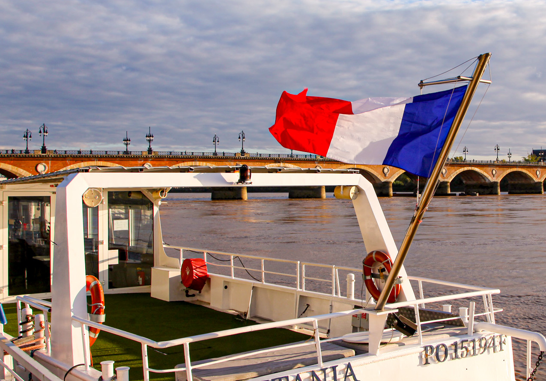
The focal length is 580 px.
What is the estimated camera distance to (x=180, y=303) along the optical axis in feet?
34.4

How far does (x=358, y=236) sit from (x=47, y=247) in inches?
1101

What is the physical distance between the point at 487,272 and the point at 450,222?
2516 centimetres

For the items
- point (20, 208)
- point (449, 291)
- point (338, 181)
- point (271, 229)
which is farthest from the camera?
point (271, 229)

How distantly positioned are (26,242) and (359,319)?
5999mm

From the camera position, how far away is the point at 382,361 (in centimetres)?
555

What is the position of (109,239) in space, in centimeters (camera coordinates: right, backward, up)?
(-298, -1086, -91)

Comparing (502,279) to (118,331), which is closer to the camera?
(118,331)

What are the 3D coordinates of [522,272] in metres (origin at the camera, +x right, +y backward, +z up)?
(10.11, -23.04, -3.35)

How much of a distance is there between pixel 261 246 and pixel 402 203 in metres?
46.4

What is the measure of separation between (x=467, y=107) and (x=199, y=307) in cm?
675

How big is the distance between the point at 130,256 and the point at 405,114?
7264mm

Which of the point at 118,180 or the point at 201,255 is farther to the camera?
the point at 201,255

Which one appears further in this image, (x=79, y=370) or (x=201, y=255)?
(x=201, y=255)

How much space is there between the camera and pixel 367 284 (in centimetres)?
679

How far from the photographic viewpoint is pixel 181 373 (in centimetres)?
509

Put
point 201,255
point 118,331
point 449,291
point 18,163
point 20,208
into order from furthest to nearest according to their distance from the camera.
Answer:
point 18,163
point 201,255
point 449,291
point 20,208
point 118,331

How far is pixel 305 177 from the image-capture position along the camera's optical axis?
23.6ft

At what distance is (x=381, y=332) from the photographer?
5697 millimetres

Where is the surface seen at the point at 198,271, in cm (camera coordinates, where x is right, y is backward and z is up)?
(-129, -1017, -141)

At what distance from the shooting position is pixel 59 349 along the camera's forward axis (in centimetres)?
585

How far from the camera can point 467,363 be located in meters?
6.20

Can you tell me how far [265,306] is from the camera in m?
9.15
